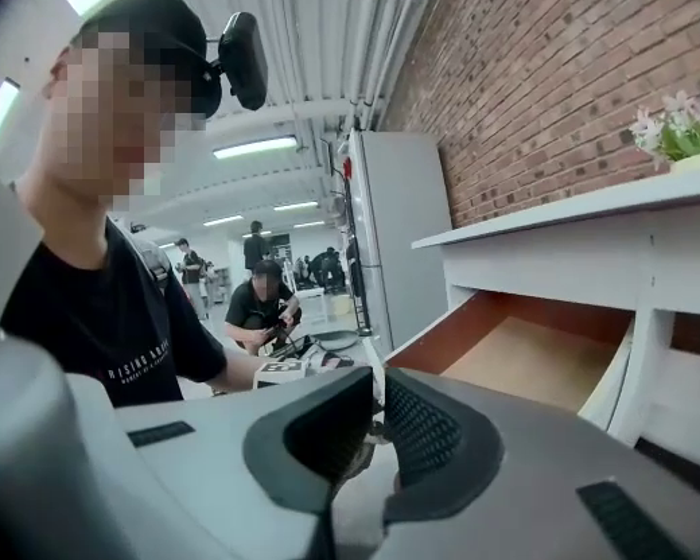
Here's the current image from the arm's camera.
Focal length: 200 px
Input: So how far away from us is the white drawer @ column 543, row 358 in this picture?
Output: 22.4 cm.
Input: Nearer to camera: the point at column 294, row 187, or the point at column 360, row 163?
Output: The point at column 360, row 163.
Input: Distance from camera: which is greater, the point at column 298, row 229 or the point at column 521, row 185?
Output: The point at column 298, row 229.
